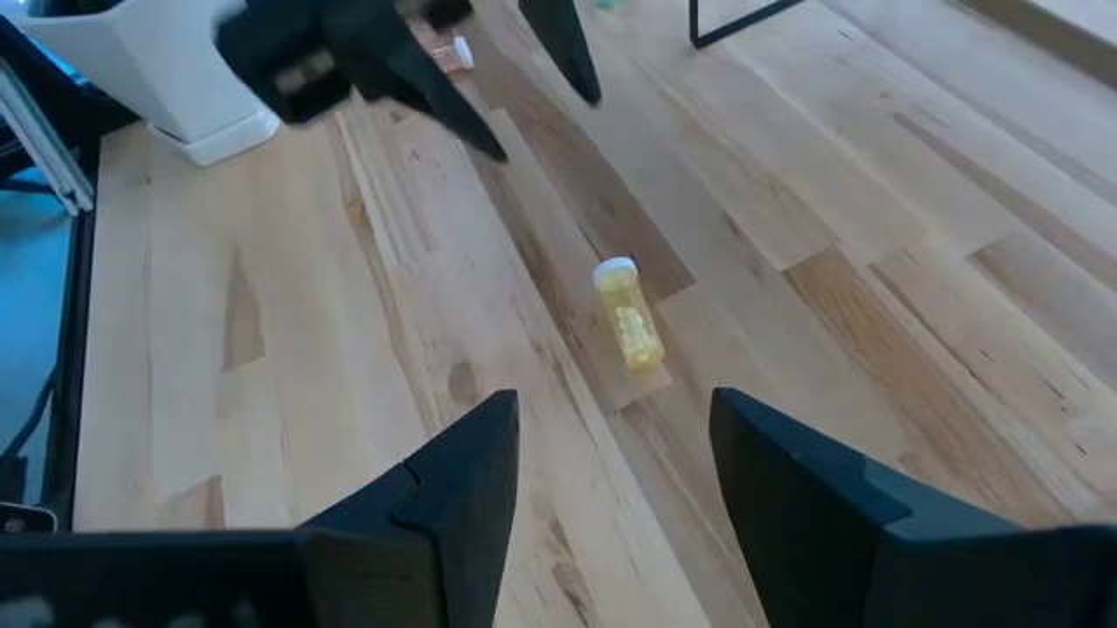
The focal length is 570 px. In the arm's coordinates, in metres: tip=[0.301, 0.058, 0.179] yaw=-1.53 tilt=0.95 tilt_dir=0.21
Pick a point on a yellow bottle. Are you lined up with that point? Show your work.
Yellow bottle: pixel (615, 273)
Going straight down, the gripper lands at: (682, 566)
Error right in the image ≈ -0.022 m
Error up in the image ≈ 0.157 m
Image right, in the arm's axes = (cos(yaw), sin(yaw)) = (cos(-1.53), sin(-1.53)) = (0.041, -0.999)
Image up, in the arm's axes = (-sin(yaw), cos(yaw)) = (0.999, 0.041)
Move = error right · image right + error up · image up = -0.022 · (0.041, -0.999) + 0.157 · (0.999, 0.041) = (0.156, 0.028) m
Goal = tip + move = (0.301, 0.058) + (0.156, 0.028) = (0.457, 0.086) m
Distance to move = √(0.156² + 0.028²) = 0.158 m
Lined up (within 0.02 m)? 0.158 ≥ 0.02, so no
